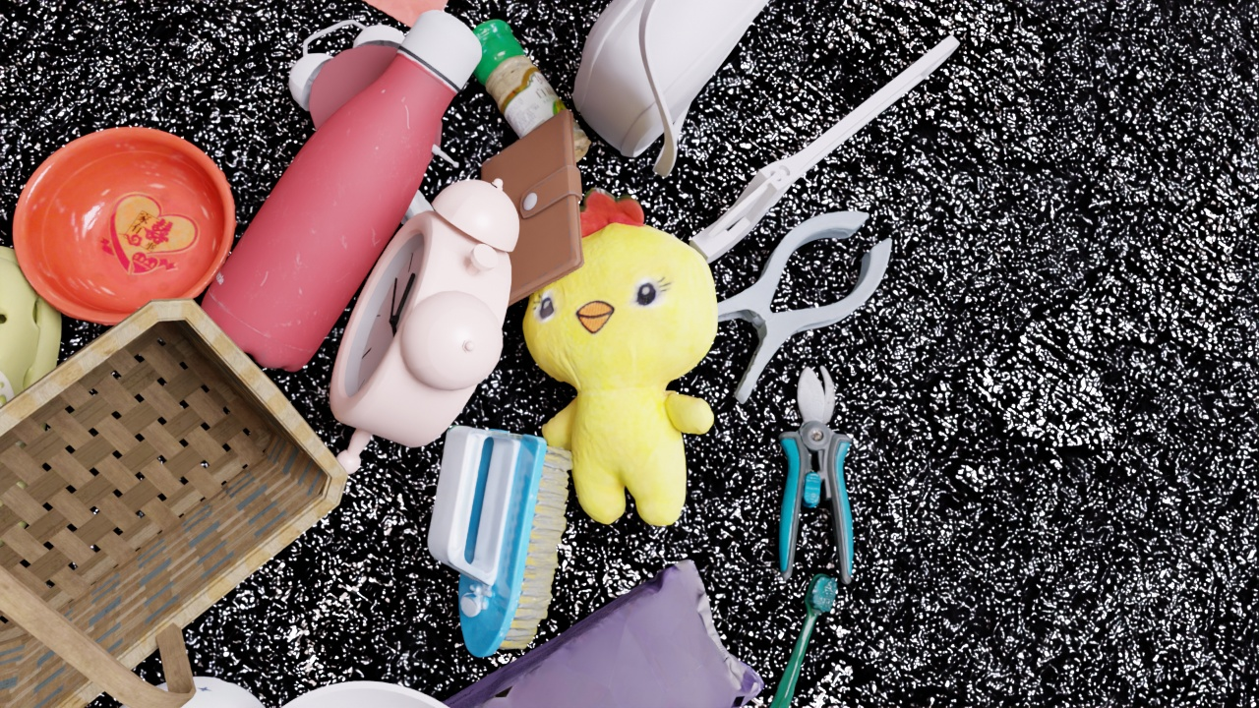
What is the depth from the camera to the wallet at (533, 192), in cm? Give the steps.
Edges: (568, 111), (508, 303)
Actual size across the view: about 13.1 cm
Apparent size = sqrt((568 - 508)^2 + (303 - 111)^2) = 201 px
Focal length: about 900 px
Distance = focal length * actual size / apparent size = 900 * 13.1 / 201 = 58.7 cm
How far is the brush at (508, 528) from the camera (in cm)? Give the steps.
Edges: (513, 433), (475, 656)
Actual size across the view: about 13.7 cm
Apparent size = sqrt((513 - 475)^2 + (656 - 433)^2) = 226 px
Distance = focal length * actual size / apparent size = 900 * 13.7 / 226 = 54.6 cm
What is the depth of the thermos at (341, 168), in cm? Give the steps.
Edges: (462, 20), (241, 350)
Actual size across the view: about 24.4 cm
Apparent size = sqrt((462 - 241)^2 + (350 - 20)^2) = 397 px
Distance = focal length * actual size / apparent size = 900 * 24.4 / 397 = 55.3 cm
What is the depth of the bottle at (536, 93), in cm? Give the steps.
Edges: (480, 23), (578, 161)
Actual size across the view: about 11.9 cm
Apparent size = sqrt((578 - 480)^2 + (161 - 23)^2) = 169 px
Distance = focal length * actual size / apparent size = 900 * 11.9 / 169 = 63.4 cm
